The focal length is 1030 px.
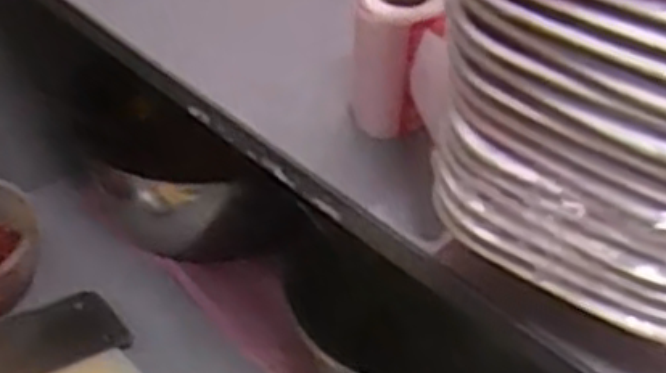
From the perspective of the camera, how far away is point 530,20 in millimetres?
425

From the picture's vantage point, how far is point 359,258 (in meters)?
0.87

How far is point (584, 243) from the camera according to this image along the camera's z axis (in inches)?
17.78

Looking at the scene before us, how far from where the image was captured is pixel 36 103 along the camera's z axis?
1010 mm

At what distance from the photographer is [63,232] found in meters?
1.01

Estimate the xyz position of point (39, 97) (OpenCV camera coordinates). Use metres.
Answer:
(-0.289, -0.088, 1.004)

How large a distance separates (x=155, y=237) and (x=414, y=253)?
464mm

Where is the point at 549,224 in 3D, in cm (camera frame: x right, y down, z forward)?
(9.3, 1.7, 46.1)

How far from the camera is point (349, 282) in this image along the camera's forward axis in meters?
0.88

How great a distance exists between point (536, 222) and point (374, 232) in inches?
5.36

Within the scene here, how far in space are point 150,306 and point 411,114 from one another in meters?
0.42

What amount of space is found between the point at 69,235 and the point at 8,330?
135mm

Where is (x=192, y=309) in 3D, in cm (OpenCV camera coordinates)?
(-13.2, 11.5, 95.4)

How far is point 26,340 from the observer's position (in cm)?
91.1

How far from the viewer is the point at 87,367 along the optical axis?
861 millimetres

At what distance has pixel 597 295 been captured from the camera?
1.503 ft
